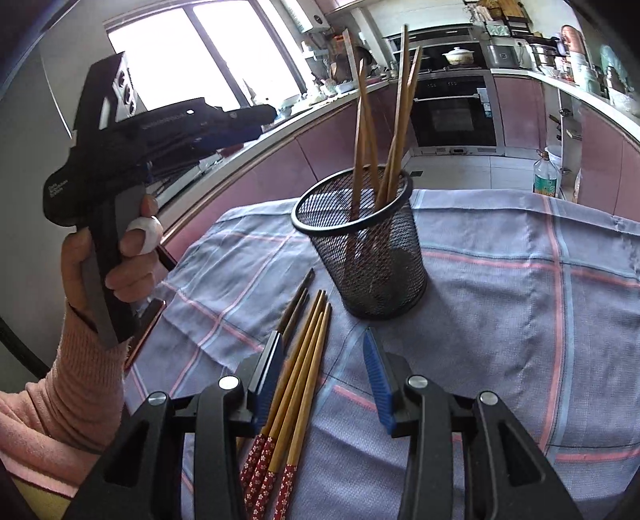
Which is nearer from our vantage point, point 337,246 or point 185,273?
point 337,246

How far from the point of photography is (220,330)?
0.888ft

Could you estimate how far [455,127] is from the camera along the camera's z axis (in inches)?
62.86

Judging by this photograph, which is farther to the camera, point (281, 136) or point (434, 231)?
point (281, 136)

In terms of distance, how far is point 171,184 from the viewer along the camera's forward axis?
0.79 metres

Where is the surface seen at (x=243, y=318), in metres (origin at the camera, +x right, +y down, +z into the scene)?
(-0.089, 0.047, 0.268)

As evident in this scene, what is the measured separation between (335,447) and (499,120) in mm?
2290

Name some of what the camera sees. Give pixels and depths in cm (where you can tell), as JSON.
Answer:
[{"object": "checked cloth", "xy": [520, 280], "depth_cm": 15.5}, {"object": "black mesh cup", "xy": [366, 251]}]

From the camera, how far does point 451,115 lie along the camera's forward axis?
1.52 m

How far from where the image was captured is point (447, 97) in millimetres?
1405

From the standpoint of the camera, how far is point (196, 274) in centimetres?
39.8

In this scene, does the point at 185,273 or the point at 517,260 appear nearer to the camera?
the point at 517,260

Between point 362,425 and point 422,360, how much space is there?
62mm

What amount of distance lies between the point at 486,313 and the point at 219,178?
0.84 meters

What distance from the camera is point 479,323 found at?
15.4 centimetres

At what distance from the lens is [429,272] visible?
0.21 m

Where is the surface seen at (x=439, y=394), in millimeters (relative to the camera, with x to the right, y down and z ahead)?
(39, 39, 69)

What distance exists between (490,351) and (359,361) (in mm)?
99
